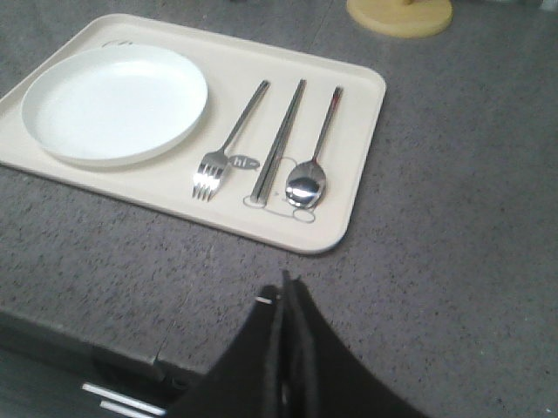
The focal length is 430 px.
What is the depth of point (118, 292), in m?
0.330
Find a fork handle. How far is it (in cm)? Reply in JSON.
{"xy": [264, 84], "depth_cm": 49.4}
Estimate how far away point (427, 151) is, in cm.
43.9
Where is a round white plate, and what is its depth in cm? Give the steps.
Pixel: (111, 104)
Endpoints: (22, 117), (207, 94)
Apparent size = √((207 - 22)² + (117 - 94)²) = 186 px
Actual size ≈ 18.0 cm
Depth = focal length × actual size / apparent size = 430 × 18.0 / 186 = 41.6 cm
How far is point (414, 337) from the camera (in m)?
0.314
